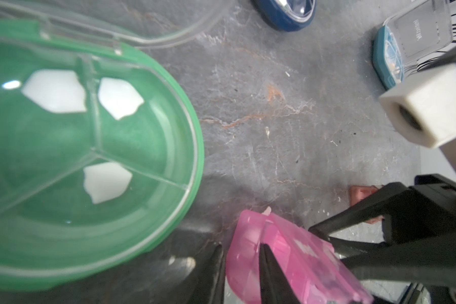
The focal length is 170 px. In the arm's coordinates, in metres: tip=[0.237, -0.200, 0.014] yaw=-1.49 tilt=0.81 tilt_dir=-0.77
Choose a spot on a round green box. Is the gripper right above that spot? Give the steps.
Round green box: pixel (196, 157)
Spot straight below the gripper: (241, 249)
Gap right in the picture ≈ -0.029 m
Gap up in the picture ≈ 0.049 m
Picture right, in the arm's axes = (cos(yaw), sin(yaw)) = (cos(-1.49), sin(-1.49)) = (0.081, -0.997)
Picture up, in the arm's axes = (-sin(yaw), cos(yaw)) = (0.997, 0.081)
Move = gap right × picture right + gap up × picture up = -0.029 × (0.081, -0.997) + 0.049 × (0.997, 0.081) = (0.047, 0.033) m
Goal = tip + move = (0.237, -0.200) + (0.047, 0.033) = (0.284, -0.167) m
Length of the move = √(0.047² + 0.033²) = 0.057 m
Lined up (within 0.02 m)? 0.057 ≥ 0.02, so no
